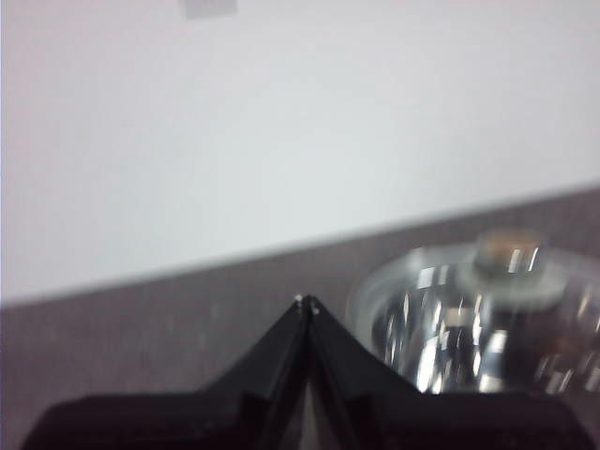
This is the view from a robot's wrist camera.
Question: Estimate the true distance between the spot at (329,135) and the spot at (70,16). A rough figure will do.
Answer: ~45 cm.

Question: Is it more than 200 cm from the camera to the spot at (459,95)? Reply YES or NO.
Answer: NO.

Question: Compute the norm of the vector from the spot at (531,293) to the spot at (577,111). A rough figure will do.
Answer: ~78 cm.

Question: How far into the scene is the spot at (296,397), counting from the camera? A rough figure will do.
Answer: ~11 cm.

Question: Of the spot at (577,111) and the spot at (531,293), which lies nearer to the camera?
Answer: The spot at (531,293).

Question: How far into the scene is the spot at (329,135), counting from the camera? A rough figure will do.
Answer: ~80 cm.

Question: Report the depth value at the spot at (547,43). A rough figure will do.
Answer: ~81 cm.

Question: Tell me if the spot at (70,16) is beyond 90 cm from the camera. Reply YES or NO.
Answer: NO.

